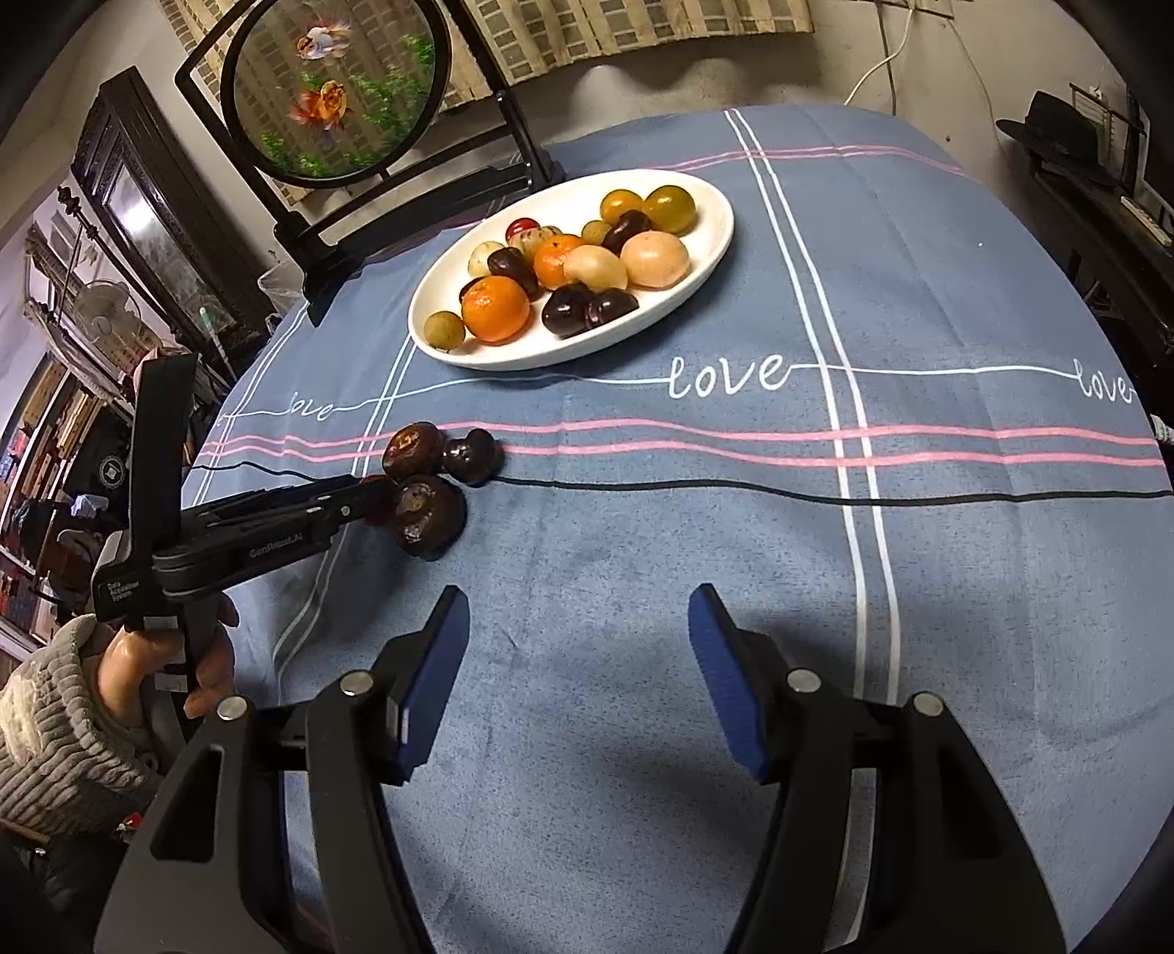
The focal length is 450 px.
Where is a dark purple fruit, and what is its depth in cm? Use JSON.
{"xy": [613, 303], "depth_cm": 23.6}
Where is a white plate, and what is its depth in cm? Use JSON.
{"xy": [569, 207], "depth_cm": 36.4}
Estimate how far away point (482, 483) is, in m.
0.25
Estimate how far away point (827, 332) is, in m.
0.21
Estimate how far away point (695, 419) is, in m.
0.22
